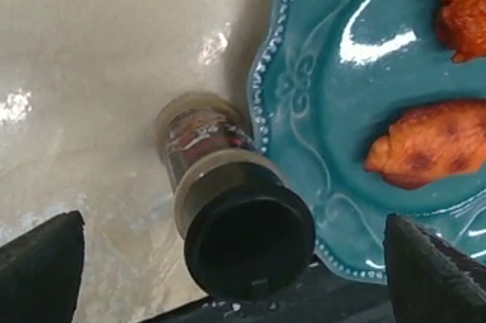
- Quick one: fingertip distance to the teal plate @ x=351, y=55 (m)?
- 0.143 meters away.
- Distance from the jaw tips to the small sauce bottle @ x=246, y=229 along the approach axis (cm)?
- Something like 1.3 centimeters.
